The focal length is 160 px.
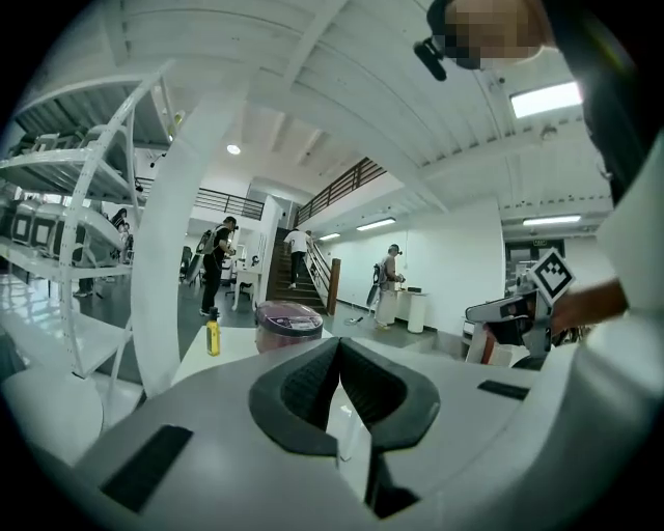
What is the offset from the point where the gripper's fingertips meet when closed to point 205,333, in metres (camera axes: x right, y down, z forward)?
(-0.697, 0.317, 0.539)

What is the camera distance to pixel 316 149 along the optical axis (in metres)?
5.891

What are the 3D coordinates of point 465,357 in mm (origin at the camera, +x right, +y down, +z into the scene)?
(2052, 1485, 1834)

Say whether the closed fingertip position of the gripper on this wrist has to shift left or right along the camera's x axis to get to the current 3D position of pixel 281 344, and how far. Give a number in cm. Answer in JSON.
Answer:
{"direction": "left", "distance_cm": 19.3}

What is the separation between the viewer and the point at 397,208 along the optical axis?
11.163 ft

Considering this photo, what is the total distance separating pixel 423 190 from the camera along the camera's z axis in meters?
2.129

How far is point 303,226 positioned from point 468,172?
5.122 metres

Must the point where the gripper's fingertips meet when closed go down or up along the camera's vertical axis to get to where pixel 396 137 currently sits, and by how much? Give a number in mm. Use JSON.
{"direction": "up", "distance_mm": 1602}

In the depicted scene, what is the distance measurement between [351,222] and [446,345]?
401.5cm

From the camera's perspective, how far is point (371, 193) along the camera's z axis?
2816 mm

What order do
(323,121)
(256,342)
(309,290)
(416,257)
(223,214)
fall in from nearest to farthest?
(256,342), (323,121), (416,257), (309,290), (223,214)

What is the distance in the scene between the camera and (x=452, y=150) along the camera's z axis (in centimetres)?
147.8

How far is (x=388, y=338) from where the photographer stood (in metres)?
2.305

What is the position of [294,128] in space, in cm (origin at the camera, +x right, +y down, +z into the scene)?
(-162.0, -529.7, 484.8)

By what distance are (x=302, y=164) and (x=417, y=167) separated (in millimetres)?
6697

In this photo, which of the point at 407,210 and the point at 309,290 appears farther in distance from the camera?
the point at 309,290

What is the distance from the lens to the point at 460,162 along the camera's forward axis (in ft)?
4.760

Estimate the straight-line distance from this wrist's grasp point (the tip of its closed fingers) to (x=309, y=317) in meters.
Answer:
0.517

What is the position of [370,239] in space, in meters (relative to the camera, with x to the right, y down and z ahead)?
(1.035, -0.733, 4.510)

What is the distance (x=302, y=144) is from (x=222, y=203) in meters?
4.260

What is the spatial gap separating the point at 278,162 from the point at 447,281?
26.730 ft

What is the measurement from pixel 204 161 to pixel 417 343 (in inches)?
125.51

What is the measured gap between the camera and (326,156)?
623.2 cm

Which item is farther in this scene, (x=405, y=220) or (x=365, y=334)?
(x=405, y=220)

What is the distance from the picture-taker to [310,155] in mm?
6202

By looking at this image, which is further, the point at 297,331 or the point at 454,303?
the point at 454,303

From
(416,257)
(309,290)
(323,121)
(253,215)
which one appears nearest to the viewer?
(323,121)
